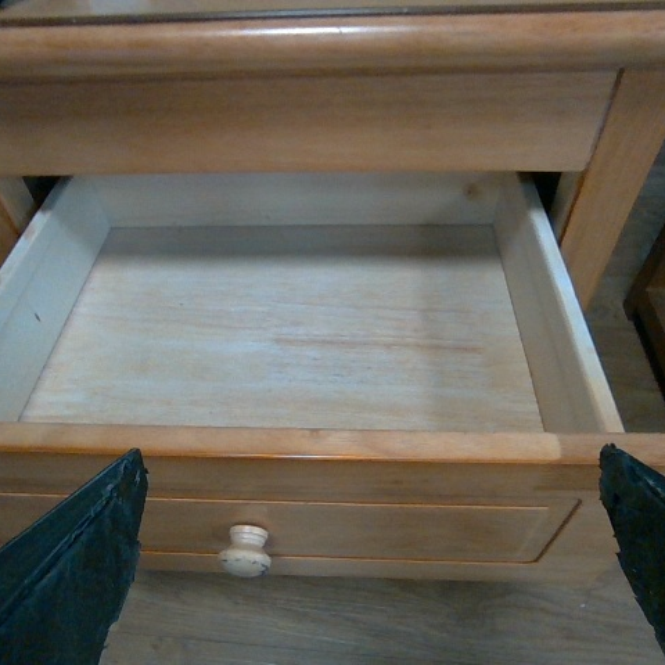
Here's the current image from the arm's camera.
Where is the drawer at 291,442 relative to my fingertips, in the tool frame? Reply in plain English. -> The gripper should go 19 mm left, 74 mm down and 91 mm forward.
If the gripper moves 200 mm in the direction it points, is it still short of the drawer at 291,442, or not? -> no
